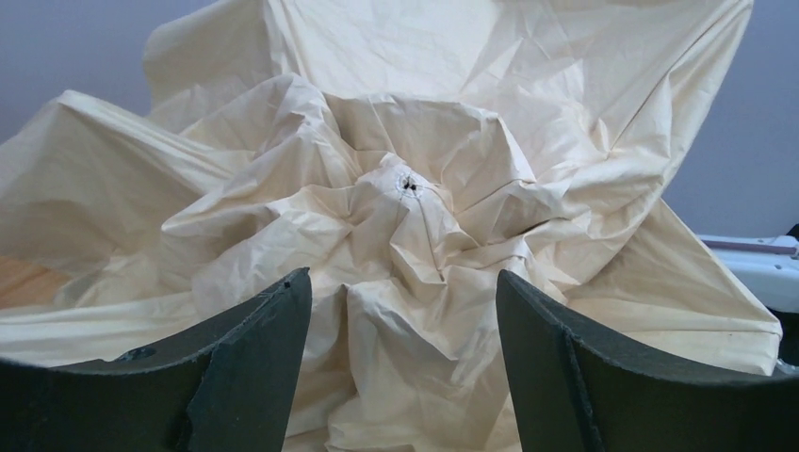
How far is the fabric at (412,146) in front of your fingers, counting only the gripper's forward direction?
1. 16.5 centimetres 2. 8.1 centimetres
2. 8.1 centimetres
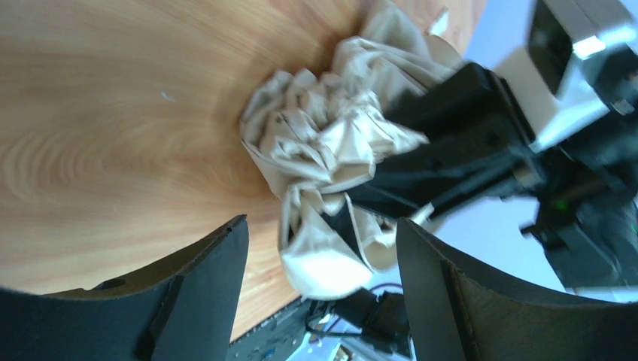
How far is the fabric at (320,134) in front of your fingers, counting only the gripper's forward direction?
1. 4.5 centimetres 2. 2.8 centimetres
1. 4.5 centimetres
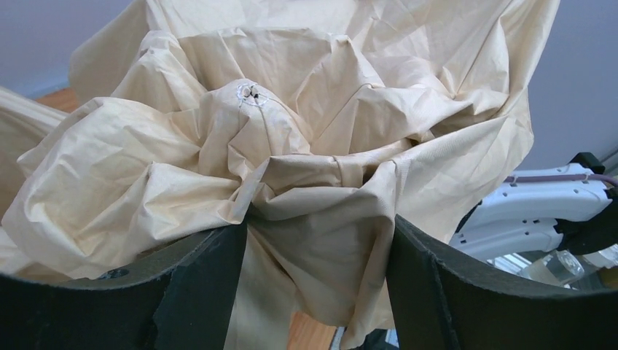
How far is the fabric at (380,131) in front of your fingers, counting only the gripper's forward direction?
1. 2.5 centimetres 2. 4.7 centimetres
1. 2.5 centimetres
